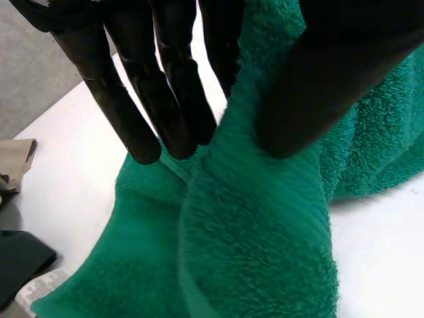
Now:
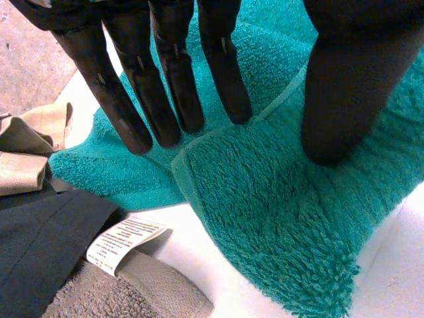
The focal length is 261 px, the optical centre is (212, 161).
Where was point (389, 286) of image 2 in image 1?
out of view
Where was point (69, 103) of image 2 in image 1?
[34, 139]
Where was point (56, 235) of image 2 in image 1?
out of view
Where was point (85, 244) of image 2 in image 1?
[17, 286]
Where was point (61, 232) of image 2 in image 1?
out of view
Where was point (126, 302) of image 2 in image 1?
out of view
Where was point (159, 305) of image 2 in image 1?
out of view
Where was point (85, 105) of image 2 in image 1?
[48, 146]
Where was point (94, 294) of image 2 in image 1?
out of view
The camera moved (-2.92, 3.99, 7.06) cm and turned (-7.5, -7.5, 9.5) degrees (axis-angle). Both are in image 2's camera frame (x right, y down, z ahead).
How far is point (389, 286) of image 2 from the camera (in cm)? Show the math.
Match in image 1: out of view, so can't triangulate
Depth by eye ~ 10.8 cm
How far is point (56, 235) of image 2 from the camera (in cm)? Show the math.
Match in image 1: out of view, so can't triangulate
Depth by eye ~ 16.8 cm
